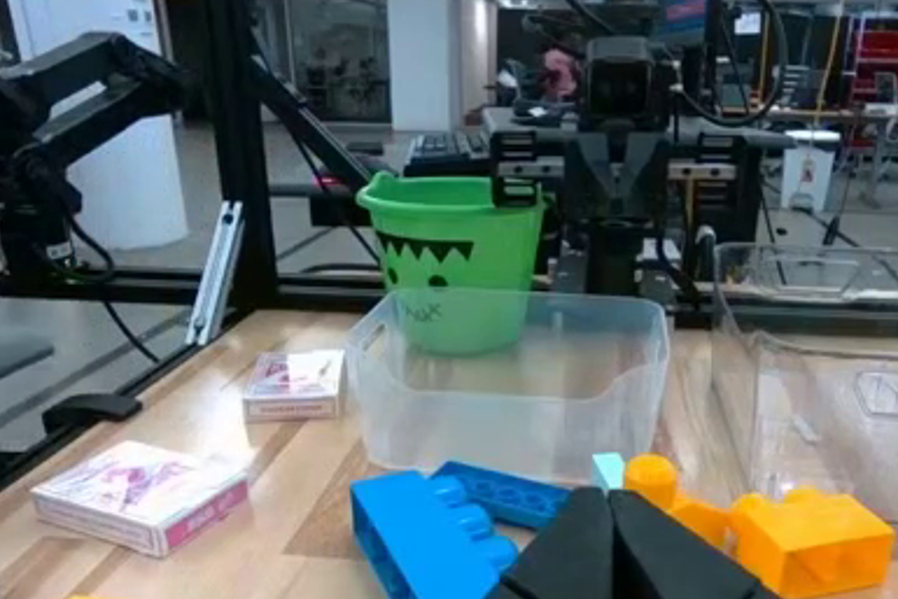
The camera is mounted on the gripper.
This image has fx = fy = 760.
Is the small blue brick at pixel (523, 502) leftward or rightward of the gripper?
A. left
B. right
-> A
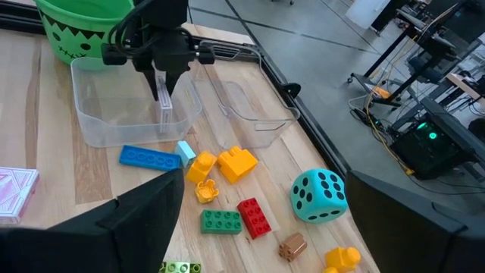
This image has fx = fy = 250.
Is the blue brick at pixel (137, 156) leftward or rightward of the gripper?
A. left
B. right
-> A
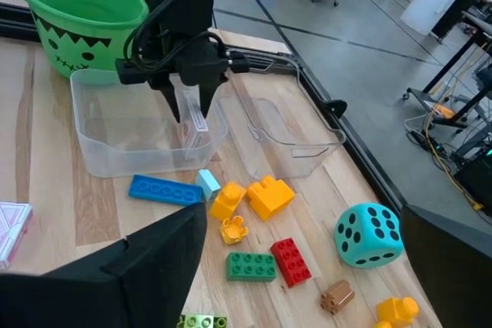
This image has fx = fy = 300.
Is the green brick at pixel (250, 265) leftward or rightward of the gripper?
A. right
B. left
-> B
